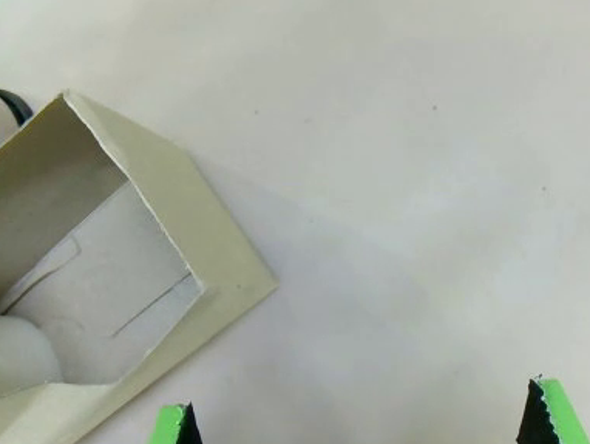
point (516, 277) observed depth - 0.226 m.
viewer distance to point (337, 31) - 0.256 m.
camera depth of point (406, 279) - 0.235 m.
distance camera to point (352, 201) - 0.244 m.
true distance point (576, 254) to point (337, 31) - 0.149 m.
